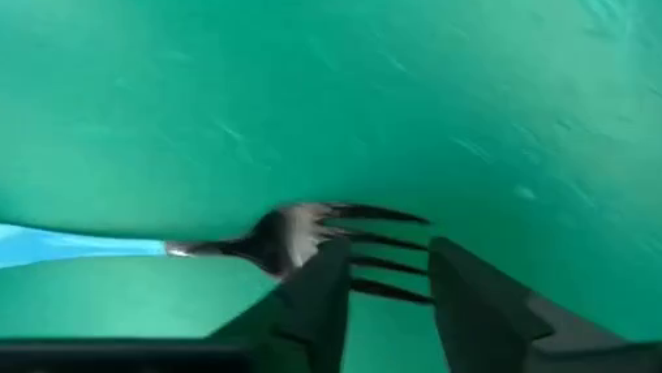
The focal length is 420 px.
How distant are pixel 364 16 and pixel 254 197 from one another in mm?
66

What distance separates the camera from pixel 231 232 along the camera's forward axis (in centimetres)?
14.4

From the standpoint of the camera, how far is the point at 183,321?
15.3 centimetres

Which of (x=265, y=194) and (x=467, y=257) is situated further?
(x=265, y=194)

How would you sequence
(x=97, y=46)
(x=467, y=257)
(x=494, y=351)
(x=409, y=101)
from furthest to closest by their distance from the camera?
(x=97, y=46)
(x=409, y=101)
(x=467, y=257)
(x=494, y=351)

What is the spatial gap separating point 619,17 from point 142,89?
0.488 ft

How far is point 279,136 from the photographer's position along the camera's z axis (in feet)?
0.442

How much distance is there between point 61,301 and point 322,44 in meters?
0.148

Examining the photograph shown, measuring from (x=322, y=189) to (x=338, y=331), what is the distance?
0.178 feet

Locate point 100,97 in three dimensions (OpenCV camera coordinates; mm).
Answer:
(-87, -34, 162)

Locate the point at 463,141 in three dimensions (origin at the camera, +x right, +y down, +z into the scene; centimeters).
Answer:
(3.6, -1.2, 11.3)

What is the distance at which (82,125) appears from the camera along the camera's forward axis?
167 mm

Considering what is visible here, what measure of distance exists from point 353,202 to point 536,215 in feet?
0.165

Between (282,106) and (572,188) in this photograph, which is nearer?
(572,188)

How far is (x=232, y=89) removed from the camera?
14.0 cm

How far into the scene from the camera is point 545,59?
105 mm

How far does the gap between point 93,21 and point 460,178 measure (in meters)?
0.147

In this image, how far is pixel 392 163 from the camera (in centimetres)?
12.1

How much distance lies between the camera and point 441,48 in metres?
0.114

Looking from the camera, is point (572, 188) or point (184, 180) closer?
point (572, 188)

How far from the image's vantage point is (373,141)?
0.123 m

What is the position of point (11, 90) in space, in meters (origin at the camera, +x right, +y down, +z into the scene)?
(-0.134, -0.040, 0.181)

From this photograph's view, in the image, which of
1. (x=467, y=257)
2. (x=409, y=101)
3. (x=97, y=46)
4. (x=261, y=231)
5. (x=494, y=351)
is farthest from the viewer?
(x=97, y=46)
